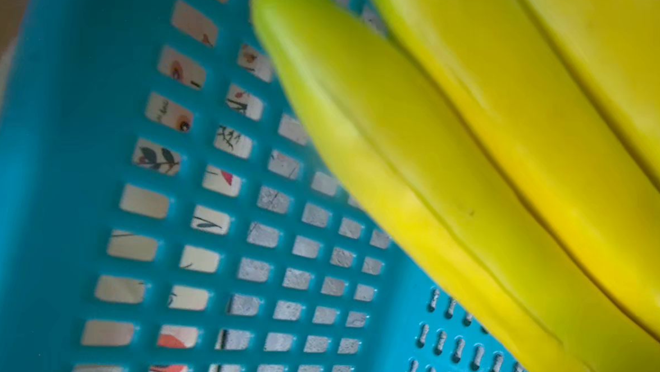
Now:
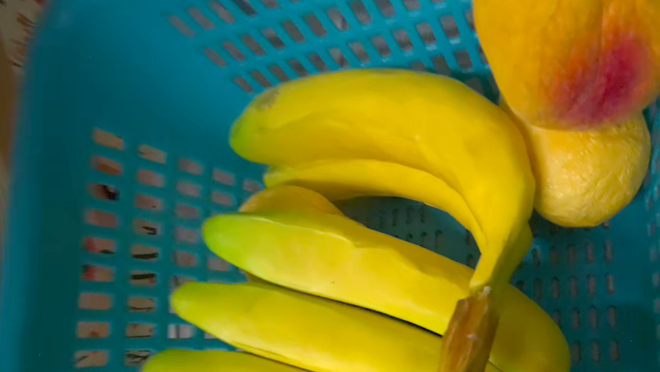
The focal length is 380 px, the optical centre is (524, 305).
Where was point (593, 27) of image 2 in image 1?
out of view
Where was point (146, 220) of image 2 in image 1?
out of view
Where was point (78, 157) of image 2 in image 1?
out of view
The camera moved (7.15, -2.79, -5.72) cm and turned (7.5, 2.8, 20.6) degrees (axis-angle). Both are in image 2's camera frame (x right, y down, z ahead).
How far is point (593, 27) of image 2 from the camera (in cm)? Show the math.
Match in image 1: out of view, so can't triangulate
Estimated depth ≈ 9.3 cm
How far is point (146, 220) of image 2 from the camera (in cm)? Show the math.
Match in image 1: out of view, so can't triangulate
Estimated depth ≈ 16.7 cm
